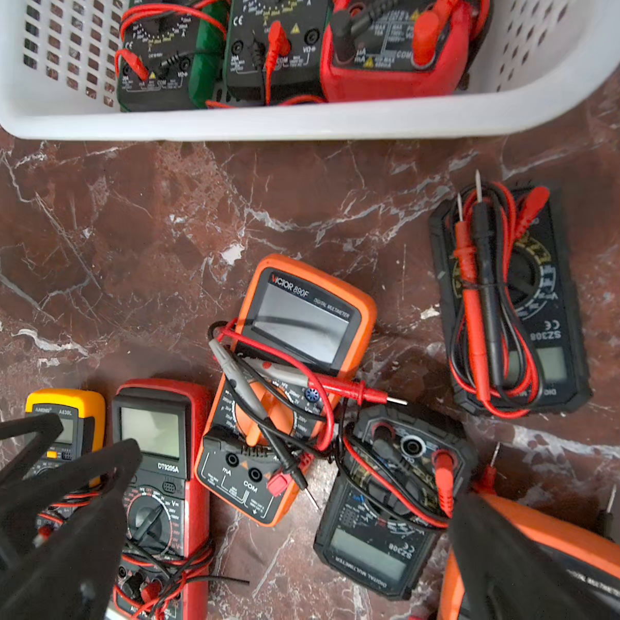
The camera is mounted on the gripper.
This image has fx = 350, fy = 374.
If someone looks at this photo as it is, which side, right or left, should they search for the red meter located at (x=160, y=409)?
Left
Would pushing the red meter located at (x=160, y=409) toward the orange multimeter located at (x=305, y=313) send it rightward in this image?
Yes
